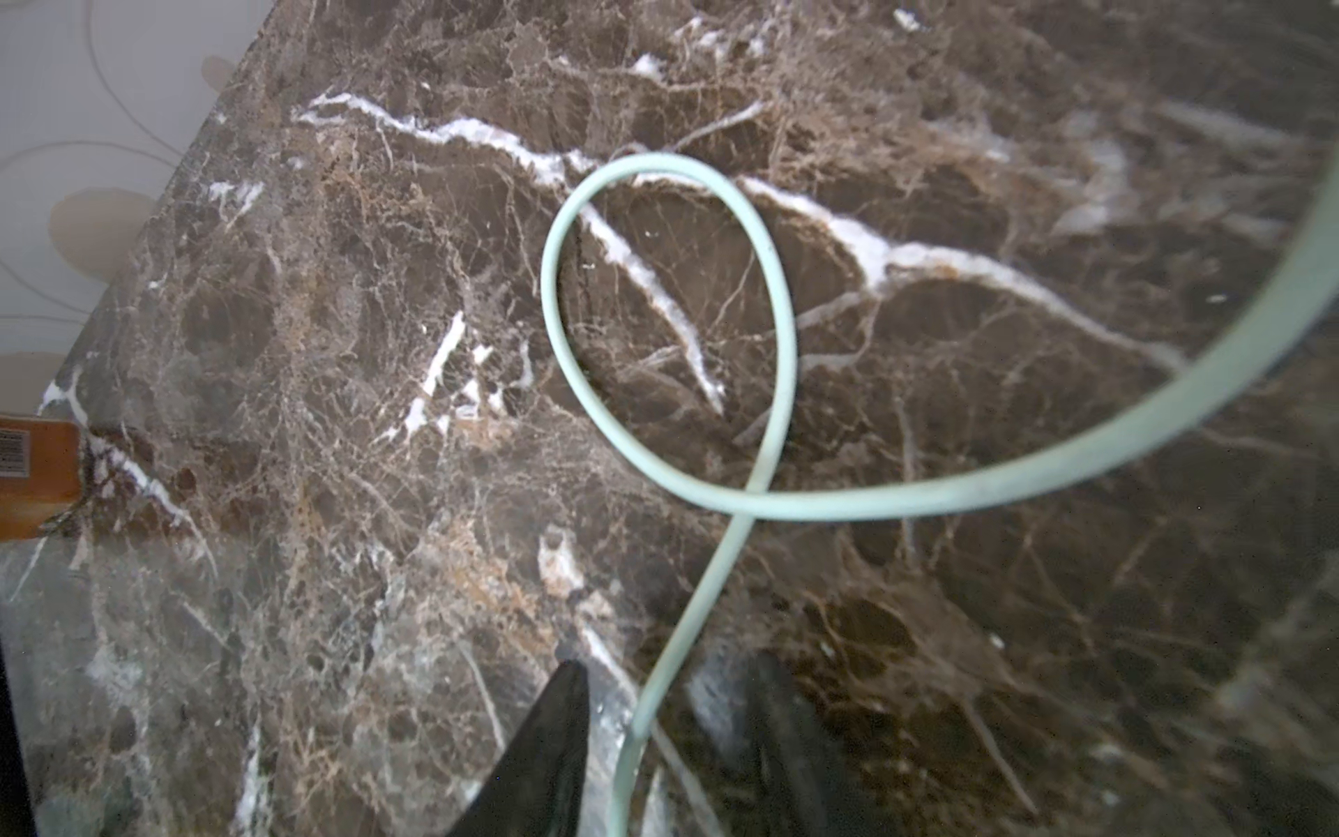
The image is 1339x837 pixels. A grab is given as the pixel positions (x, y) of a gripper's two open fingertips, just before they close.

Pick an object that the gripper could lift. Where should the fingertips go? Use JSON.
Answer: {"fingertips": [[687, 236], [766, 153]]}

